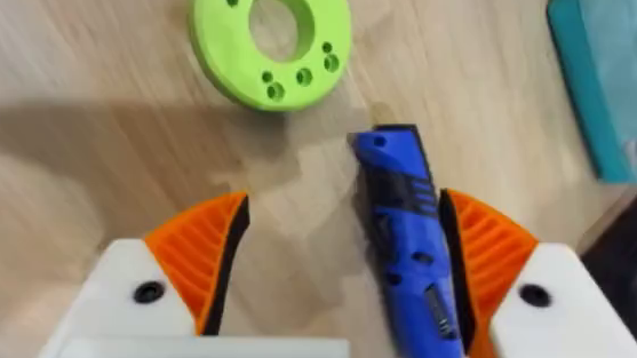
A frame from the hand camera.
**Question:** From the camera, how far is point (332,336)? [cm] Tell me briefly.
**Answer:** Relative to the camera, point (332,336) sits at a depth of 29 cm.

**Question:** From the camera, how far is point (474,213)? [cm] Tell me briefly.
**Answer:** Relative to the camera, point (474,213) sits at a depth of 17 cm.

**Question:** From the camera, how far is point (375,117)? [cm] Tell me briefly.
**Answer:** Relative to the camera, point (375,117) sits at a depth of 28 cm.

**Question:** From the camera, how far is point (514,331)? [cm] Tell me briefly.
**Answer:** Relative to the camera, point (514,331) sits at a depth of 12 cm.

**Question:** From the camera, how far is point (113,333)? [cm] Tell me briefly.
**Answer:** Relative to the camera, point (113,333) sits at a depth of 12 cm.

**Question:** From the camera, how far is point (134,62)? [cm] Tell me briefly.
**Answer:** Relative to the camera, point (134,62) sits at a depth of 21 cm.

